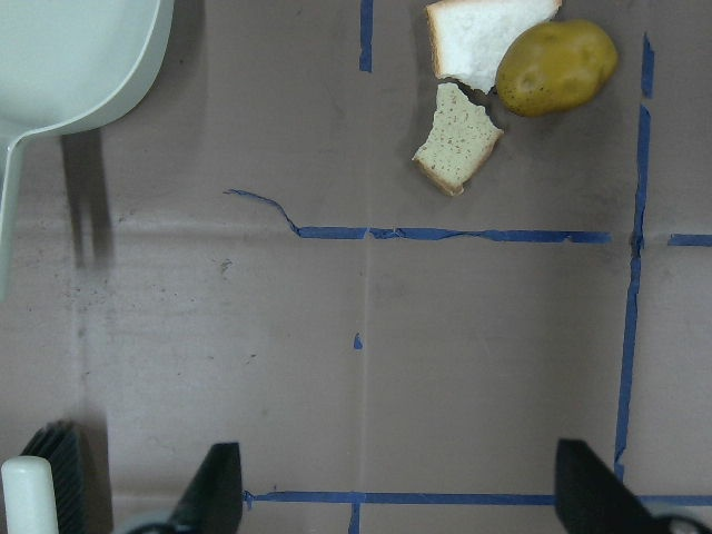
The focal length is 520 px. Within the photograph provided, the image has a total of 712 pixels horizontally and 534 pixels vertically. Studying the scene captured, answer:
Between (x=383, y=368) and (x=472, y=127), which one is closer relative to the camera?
(x=472, y=127)

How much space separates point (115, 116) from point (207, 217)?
0.348 ft

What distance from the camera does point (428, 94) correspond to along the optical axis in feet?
1.42

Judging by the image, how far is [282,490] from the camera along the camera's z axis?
46.8cm

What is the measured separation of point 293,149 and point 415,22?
5.70 inches

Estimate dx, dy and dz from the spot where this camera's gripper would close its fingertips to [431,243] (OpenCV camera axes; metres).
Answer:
(0.051, -0.078, 0.285)

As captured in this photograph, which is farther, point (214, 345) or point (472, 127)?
point (214, 345)

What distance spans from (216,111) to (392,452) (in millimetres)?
333

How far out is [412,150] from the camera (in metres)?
0.44

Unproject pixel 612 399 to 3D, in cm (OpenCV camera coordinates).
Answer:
(22.7, 11.9, 46.1)

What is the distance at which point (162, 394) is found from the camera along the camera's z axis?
45.8cm

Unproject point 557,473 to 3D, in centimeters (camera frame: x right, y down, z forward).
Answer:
(5.6, 5.8, 14.4)

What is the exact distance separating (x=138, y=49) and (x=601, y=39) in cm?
36.3

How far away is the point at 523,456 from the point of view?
46.6 cm

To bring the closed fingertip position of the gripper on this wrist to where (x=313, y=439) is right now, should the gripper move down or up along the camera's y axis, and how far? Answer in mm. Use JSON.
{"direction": "down", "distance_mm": 97}

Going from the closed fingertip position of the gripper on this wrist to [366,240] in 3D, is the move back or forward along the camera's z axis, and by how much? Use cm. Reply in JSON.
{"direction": "forward", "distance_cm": 28.5}

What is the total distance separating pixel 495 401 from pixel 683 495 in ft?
0.65

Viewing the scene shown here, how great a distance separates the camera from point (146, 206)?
440 millimetres

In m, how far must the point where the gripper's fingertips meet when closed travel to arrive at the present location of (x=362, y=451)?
0.32

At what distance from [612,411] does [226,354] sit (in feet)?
1.14

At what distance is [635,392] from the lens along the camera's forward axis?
1.509ft

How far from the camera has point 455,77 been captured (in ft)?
1.40

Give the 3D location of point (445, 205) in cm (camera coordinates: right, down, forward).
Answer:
(7.4, -5.3, 44.2)

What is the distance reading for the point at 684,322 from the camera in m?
0.45
